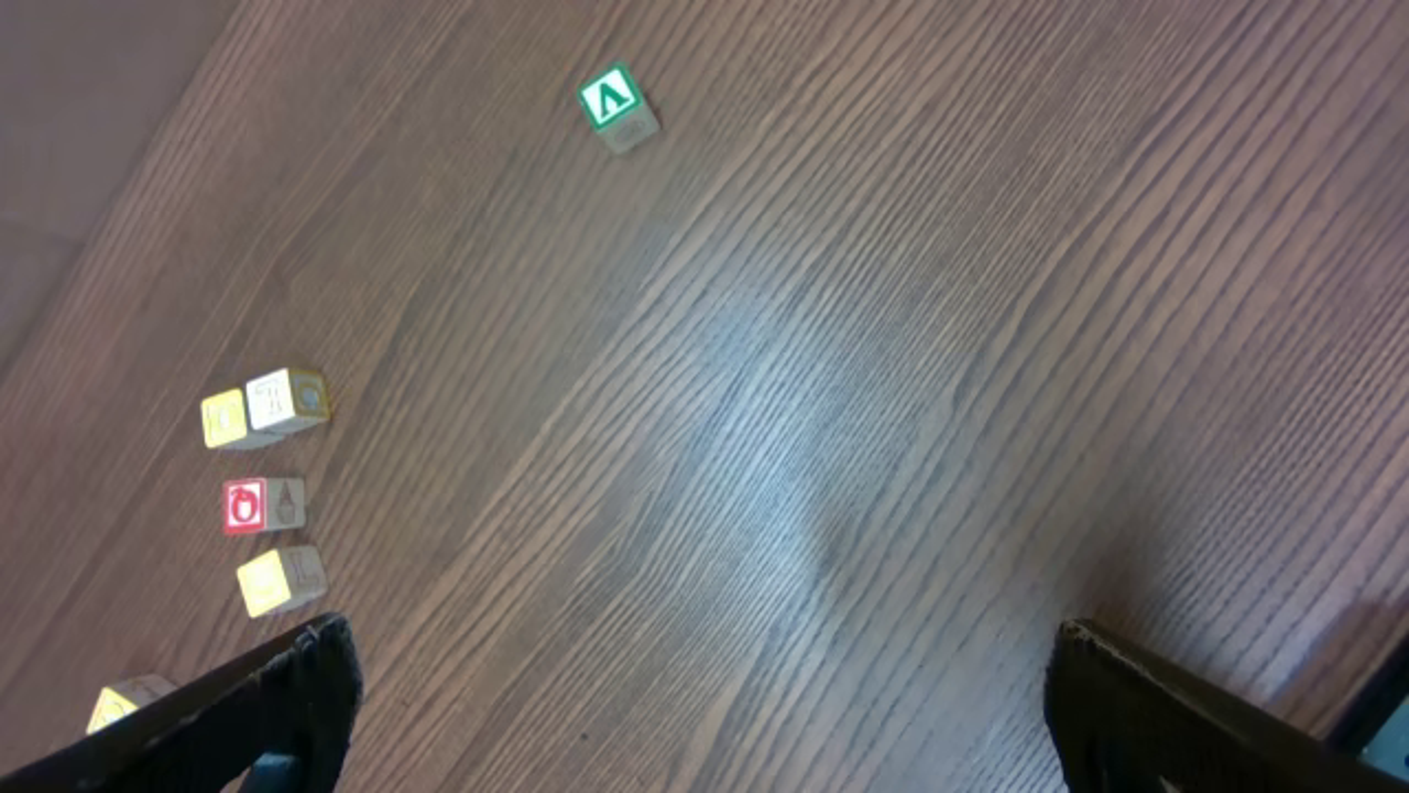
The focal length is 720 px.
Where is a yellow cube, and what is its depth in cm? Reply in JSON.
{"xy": [223, 408], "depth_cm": 42.1}
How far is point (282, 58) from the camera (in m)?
0.48
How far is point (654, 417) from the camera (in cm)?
38.4
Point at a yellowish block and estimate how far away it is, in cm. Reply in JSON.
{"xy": [280, 576], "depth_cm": 39.8}
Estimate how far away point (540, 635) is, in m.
0.39
